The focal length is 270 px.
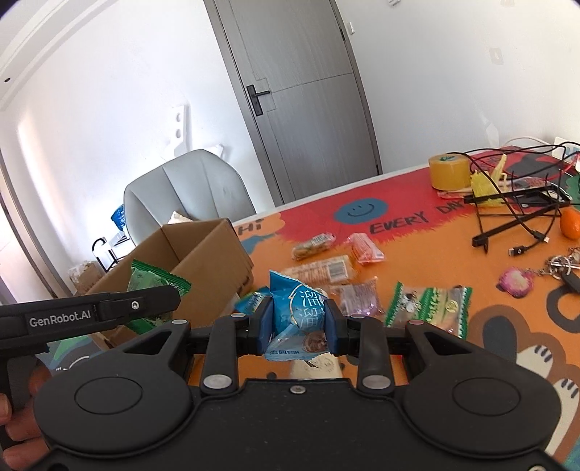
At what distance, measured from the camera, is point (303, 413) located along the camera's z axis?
4.7 cm

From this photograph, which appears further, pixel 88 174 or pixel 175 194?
pixel 88 174

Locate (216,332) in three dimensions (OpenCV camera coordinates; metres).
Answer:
(-0.026, 0.030, 0.081)

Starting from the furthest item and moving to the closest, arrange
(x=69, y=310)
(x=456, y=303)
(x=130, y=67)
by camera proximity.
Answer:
(x=130, y=67) > (x=456, y=303) > (x=69, y=310)

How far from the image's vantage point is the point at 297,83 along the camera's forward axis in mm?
1643

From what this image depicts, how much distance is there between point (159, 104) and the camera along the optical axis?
1.584m

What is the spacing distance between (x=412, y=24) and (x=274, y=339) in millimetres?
1237

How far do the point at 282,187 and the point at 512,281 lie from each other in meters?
1.854

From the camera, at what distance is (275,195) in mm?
2009

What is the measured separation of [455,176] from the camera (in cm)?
40.1

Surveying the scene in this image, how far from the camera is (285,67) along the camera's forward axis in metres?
1.579

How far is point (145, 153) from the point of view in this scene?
1733mm

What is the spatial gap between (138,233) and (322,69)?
1573mm

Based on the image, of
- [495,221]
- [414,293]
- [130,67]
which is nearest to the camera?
[414,293]

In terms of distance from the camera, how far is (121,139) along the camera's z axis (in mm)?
1651

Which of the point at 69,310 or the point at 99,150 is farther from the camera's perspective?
the point at 99,150

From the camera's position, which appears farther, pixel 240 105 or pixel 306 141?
pixel 306 141

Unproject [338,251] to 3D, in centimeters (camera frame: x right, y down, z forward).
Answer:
(5.7, 1.7, 37.3)

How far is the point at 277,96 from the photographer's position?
5.486ft

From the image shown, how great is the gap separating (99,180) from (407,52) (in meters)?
2.329

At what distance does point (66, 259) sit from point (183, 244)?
9.211 feet

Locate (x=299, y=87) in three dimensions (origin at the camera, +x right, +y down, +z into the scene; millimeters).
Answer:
(10, -1042, 1658)

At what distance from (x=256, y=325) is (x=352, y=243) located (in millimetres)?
264
